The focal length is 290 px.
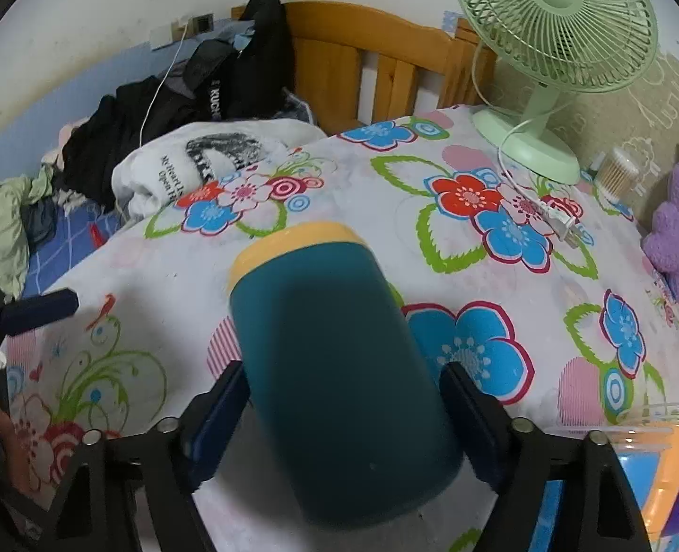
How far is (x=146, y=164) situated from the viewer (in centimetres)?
32.6

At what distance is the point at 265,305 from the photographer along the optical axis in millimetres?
94

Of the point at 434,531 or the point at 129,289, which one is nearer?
the point at 434,531

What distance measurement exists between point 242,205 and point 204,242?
0.041 metres

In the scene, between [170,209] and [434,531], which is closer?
[434,531]

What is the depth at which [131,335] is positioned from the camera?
0.137 metres

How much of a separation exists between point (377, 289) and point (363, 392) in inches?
1.56

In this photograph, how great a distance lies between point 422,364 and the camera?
9.4cm

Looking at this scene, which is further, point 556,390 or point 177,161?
point 177,161

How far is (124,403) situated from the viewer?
11.4cm

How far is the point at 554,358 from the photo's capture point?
0.471 feet

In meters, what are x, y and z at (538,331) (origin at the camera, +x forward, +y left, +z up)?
(0.154, -0.129, -0.035)

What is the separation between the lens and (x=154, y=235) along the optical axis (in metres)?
0.180

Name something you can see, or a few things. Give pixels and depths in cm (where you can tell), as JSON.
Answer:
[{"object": "teal cup", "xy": [338, 367], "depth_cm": 8.2}, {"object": "flowered tablecloth", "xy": [442, 230], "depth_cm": 19.8}, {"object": "green fan", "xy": [551, 36]}]

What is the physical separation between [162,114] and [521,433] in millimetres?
875

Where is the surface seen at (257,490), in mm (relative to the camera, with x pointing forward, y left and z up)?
(101, 37, -96)

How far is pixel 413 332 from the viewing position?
152mm

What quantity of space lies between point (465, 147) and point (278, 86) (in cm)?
63.8
